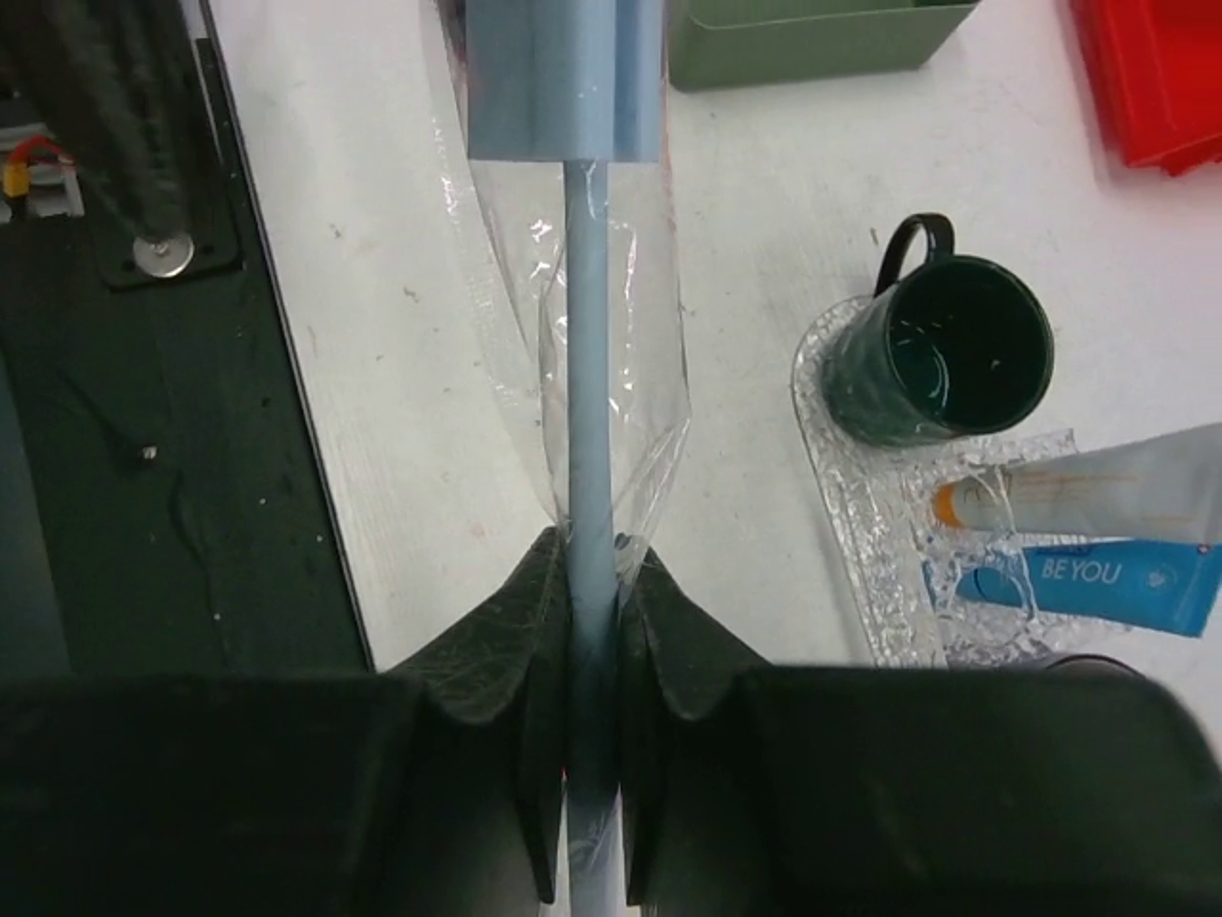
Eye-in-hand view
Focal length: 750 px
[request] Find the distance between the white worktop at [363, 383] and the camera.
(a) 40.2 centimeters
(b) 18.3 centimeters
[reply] a
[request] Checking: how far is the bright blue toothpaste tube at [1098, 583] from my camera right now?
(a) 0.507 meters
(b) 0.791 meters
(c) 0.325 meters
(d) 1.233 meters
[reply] c
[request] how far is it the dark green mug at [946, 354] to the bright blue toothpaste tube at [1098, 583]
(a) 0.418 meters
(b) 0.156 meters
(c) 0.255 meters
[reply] b
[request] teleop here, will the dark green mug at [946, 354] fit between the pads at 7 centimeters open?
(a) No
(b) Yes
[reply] a
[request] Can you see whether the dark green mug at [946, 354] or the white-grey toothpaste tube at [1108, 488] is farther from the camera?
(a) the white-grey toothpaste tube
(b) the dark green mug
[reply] b
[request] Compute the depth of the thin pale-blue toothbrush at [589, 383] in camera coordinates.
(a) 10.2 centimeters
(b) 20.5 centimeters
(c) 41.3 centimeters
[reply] a
